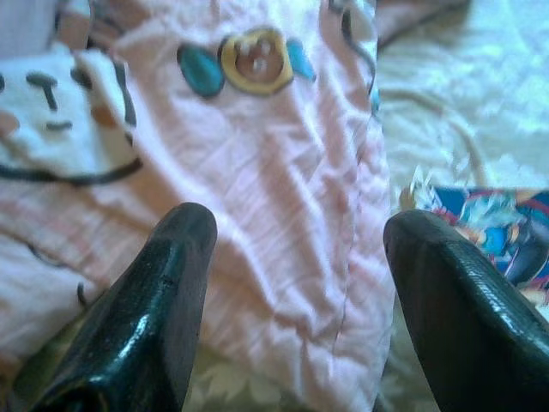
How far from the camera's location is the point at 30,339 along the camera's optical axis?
0.785 ft

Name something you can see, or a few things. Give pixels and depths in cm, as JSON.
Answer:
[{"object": "pink cloth", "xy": [283, 215], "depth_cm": 30.2}]

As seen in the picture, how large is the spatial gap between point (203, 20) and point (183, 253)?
32.9cm

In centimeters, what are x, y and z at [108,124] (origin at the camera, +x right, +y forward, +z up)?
(-13.6, 28.5, 6.7)

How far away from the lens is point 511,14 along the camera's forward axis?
0.529 m

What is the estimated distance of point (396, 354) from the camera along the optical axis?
0.303 m

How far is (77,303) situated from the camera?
10.22 inches

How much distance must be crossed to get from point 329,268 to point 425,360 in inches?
8.38

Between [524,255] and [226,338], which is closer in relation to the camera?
[226,338]

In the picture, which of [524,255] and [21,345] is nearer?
[21,345]

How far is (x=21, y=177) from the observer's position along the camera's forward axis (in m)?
0.251

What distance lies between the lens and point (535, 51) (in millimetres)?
496

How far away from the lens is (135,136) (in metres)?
0.286

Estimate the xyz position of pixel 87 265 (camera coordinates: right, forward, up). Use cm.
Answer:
(-14.1, 26.4, -4.6)

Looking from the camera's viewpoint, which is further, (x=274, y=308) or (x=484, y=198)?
(x=484, y=198)

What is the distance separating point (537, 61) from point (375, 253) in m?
0.421

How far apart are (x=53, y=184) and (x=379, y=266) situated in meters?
0.272

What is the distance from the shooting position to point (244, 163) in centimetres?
31.2
